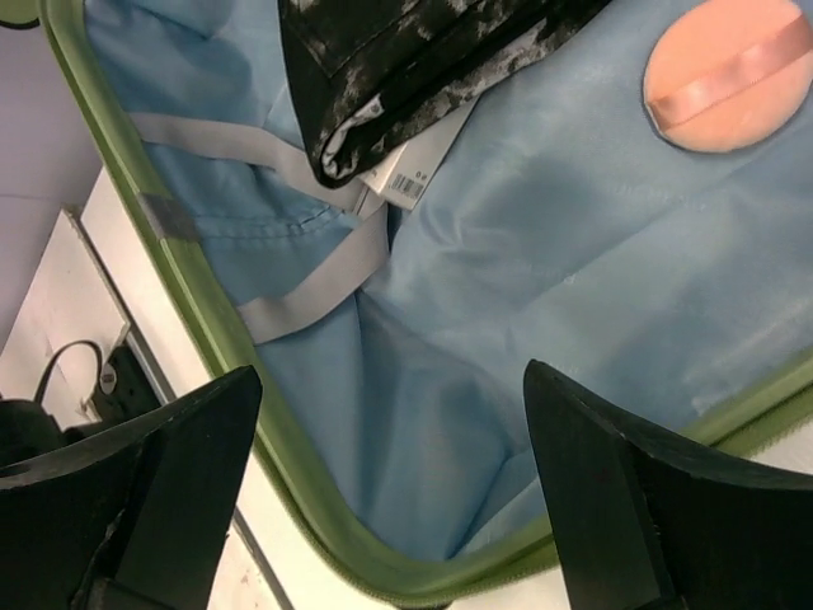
I need to center on the pink puff at [724, 70]. Shift left or right? right
Tell me the distance from the camera to the pink puff at [724, 70]. Report lengths in m. 0.205
